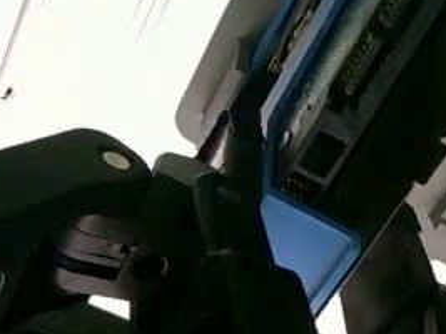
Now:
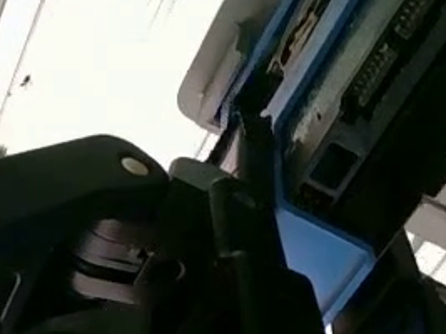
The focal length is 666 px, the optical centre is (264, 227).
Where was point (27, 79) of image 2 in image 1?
[9, 91]
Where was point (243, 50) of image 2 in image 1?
[243, 68]
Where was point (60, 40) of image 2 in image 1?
[44, 51]
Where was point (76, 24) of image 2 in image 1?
[60, 33]
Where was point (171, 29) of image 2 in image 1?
[162, 38]
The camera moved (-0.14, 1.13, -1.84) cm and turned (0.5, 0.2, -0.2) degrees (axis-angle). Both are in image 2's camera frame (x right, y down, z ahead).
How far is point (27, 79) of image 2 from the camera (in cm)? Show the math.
Match in image 1: (9, 91)
Lens distortion: small
Corrected for the turn = (9, 91) rotated by (-0.5, -0.2, 0.2) degrees = (7, 96)
Disparity in x = 7 - 27 = -20 px
Pixels from centre = 7 - 264 = -257 px
Depth = (focal length * move right - pixels from centre * move ahead) / disparity = (666 * (-0.14) - (-257) * (-1.84)) / (-20) = (-93.24 - 472.88) / (-20) = -566.12 / (-20) = 28.3 cm
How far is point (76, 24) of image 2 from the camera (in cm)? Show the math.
Match in image 1: (60, 33)
Lens distortion: small
Corrected for the turn = (60, 33) rotated by (-0.5, -0.2, 0.2) degrees = (59, 38)
Disparity in x = 59 - 76 = -17 px
Pixels from centre = 59 - 264 = -205 px
Depth = (focal length * move right - pixels from centre * move ahead) / disparity = (666 * (-0.14) - (-205) * (-1.84)) / (-17) = (-93.24 - 377.2) / (-17) = -470.44 / (-17) = 27.7 cm
